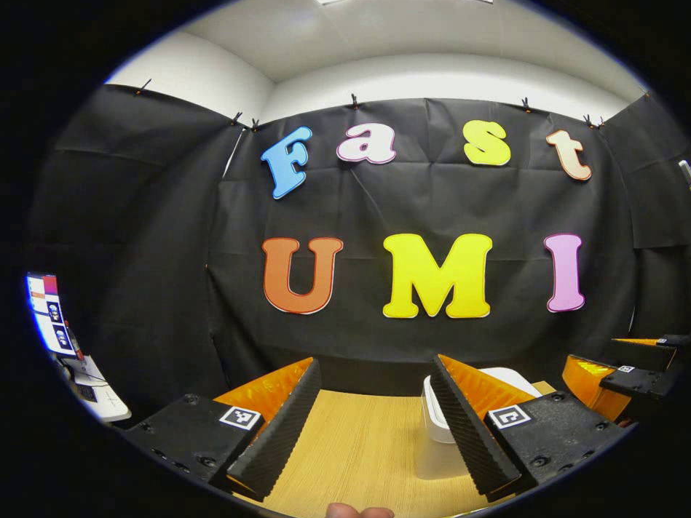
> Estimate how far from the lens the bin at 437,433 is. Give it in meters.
0.218 m.
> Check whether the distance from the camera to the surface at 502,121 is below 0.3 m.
No.
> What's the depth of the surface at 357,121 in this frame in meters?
0.877 m.
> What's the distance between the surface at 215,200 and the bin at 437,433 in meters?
1.130 m.
